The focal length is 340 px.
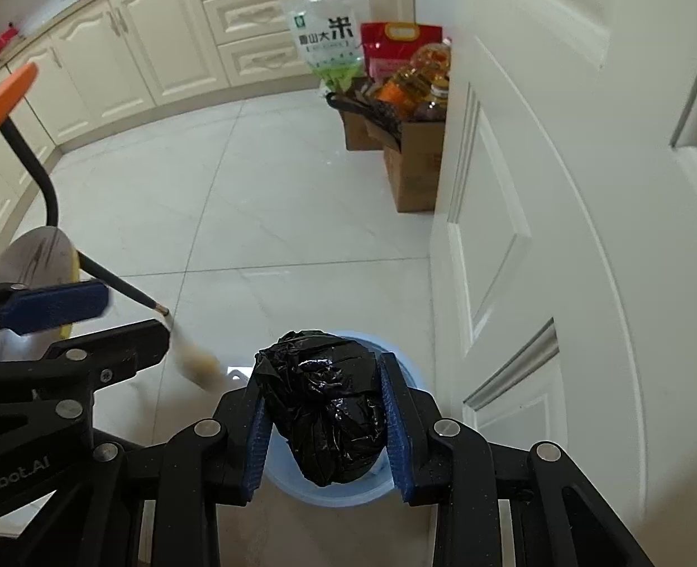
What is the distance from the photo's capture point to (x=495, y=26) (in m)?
0.240

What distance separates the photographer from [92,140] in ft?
4.616

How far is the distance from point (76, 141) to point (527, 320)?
2193 millimetres

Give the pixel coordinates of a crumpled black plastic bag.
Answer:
(325,409)

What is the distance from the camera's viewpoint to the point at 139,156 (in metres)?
1.233

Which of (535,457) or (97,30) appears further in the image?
(97,30)

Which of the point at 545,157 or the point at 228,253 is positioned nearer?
the point at 545,157

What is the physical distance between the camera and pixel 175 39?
41.52 inches

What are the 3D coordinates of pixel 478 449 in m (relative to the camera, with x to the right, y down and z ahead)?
(0.032, 0.040, 0.072)

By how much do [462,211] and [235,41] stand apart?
1246mm

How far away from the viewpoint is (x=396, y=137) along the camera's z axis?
0.765 metres

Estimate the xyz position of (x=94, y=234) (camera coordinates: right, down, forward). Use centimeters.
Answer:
(-95.7, -18.3, 103.6)

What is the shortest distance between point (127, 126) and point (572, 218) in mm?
1926

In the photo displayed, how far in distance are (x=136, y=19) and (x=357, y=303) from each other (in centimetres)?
147.0

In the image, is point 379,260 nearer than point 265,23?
Yes

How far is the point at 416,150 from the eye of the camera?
2.486 ft

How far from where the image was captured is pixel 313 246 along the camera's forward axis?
929mm

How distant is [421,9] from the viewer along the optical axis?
0.934 m
